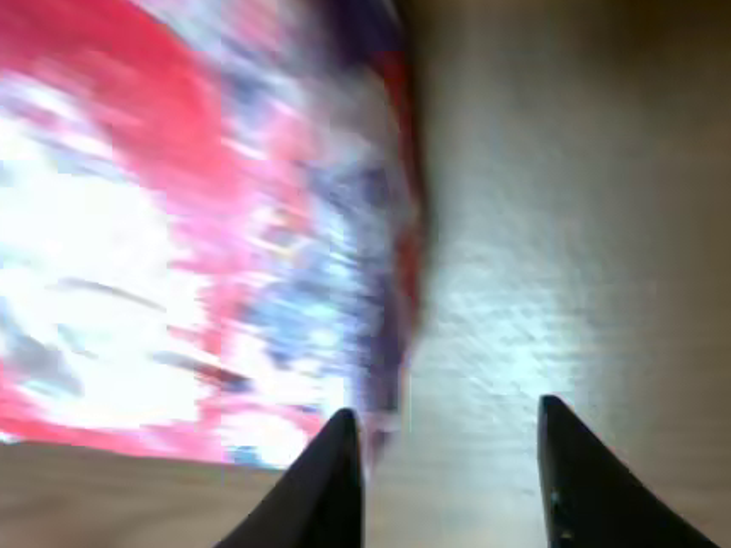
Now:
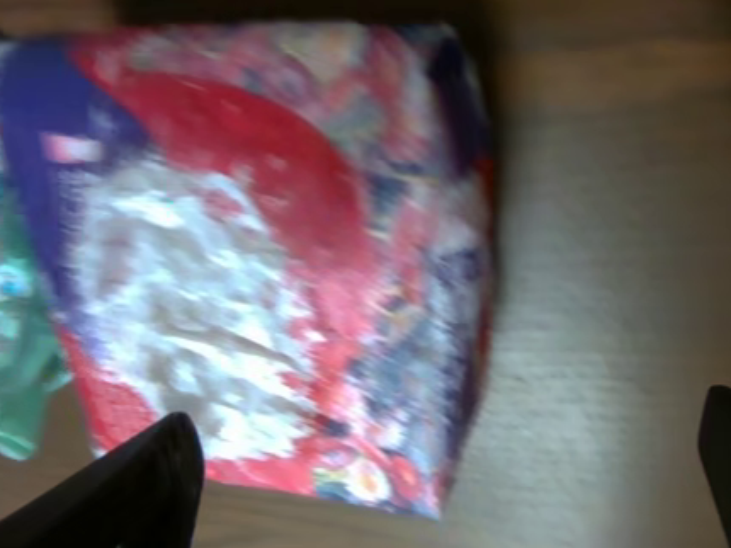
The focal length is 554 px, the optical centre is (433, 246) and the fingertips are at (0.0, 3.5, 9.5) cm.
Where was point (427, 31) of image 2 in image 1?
out of view
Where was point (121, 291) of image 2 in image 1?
out of view
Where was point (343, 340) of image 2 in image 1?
[229, 283]
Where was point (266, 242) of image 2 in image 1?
[119, 171]
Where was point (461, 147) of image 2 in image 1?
[347, 38]
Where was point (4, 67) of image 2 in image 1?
out of view
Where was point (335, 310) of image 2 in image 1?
[214, 248]
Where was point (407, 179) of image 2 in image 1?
[279, 81]
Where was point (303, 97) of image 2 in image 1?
out of view
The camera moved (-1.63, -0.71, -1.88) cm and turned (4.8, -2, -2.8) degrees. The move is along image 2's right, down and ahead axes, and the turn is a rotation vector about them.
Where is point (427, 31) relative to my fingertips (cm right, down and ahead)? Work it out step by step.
Same point in image 1: out of view, so can't triangulate
Estimated depth ≈ 11.7 cm
Right of the camera = (x - centre x) × depth / focal length = (427 - 433) × 11.7 / 554 = -0.1 cm
Down from the camera = (y - centre y) × depth / focal length = (31 - 246) × 11.7 / 554 = -4.5 cm
From the fingertips = (right, down, depth) - fingertips = (-0.1, -4.5, 11.7) - (0.0, 3.5, 9.5) = (-0.1, -8.0, 2.2) cm
Would closing now pinch that exact spot? no
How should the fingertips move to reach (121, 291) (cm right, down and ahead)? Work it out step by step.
Same point in image 1: out of view, so can't triangulate
Estimated depth ≈ 13.2 cm
Right of the camera = (x - centre x) × depth / focal length = (121 - 433) × 13.2 / 554 = -7.4 cm
Down from the camera = (y - centre y) × depth / focal length = (291 - 246) × 13.2 / 554 = 1.1 cm
From the fingertips = (right, down, depth) - fingertips = (-7.4, 1.1, 13.2) - (0.0, 3.5, 9.5) = (-7.4, -2.4, 3.7) cm
Would closing now pinch that exact spot? no
